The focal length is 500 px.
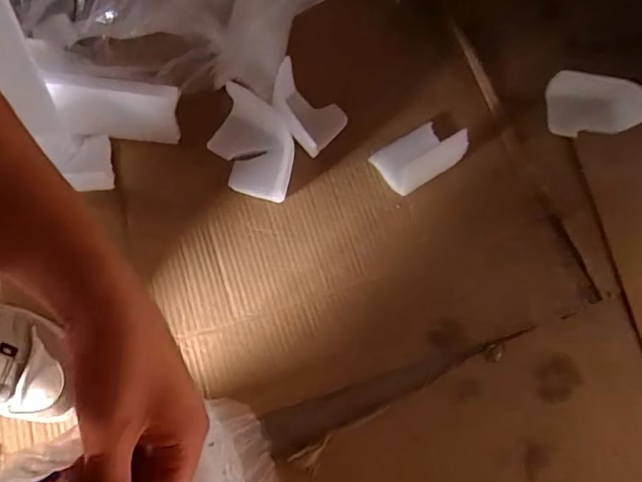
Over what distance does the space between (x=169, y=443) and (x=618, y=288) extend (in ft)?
1.854

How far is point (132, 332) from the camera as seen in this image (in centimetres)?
26.4

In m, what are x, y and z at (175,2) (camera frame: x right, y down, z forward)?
(-0.179, -0.293, 0.612)

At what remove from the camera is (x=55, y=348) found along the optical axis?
53.3cm

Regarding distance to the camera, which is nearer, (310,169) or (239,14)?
(239,14)

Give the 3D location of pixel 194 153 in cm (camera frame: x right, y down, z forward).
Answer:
(-15.8, -11.0, 62.4)

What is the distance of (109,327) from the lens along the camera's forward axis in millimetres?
259

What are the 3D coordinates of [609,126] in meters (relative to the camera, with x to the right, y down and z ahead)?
(0.366, -0.146, 0.632)

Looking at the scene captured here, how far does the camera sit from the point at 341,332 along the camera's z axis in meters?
0.604

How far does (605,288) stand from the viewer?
614 millimetres

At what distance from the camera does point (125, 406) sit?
260 millimetres

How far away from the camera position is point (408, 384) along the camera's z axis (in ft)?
1.928

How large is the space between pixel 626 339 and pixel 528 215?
0.185 metres

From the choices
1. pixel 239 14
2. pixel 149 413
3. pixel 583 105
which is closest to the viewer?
pixel 149 413

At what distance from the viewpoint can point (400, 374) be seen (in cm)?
59.2

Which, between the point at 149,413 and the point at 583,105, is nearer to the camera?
the point at 149,413

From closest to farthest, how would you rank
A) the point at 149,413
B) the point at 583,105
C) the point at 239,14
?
the point at 149,413 < the point at 239,14 < the point at 583,105

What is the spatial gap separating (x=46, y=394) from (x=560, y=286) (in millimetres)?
604

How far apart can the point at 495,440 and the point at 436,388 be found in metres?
0.088

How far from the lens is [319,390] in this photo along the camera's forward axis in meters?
0.596

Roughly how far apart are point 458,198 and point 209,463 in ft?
1.437

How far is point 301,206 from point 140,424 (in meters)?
0.398
